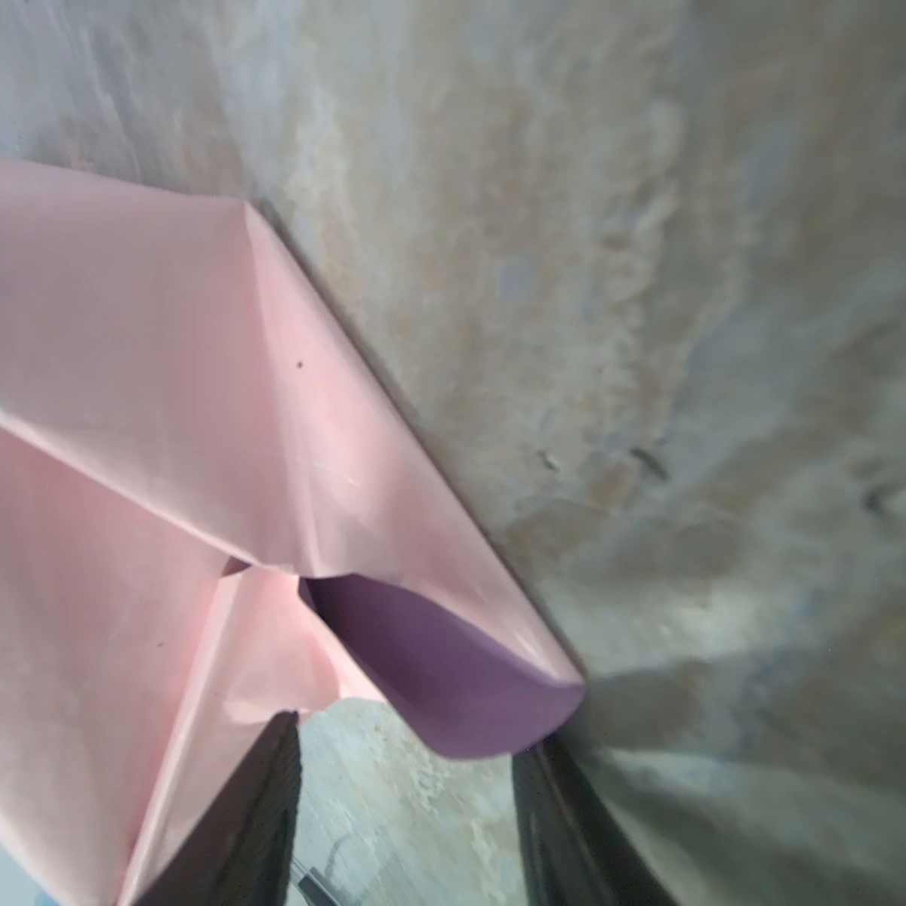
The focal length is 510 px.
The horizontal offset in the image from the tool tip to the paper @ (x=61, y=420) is 46 mm left.
